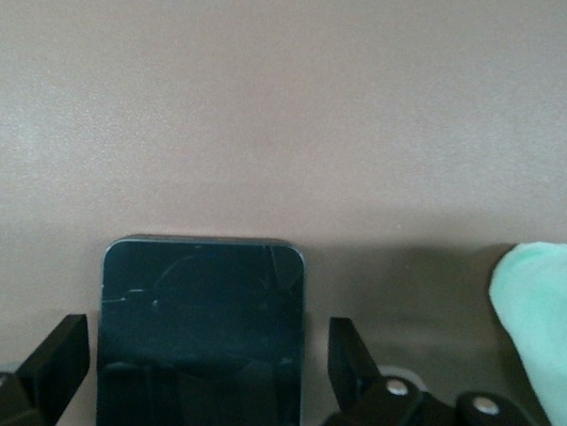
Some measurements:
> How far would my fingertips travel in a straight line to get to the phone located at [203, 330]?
1.7 centimetres.
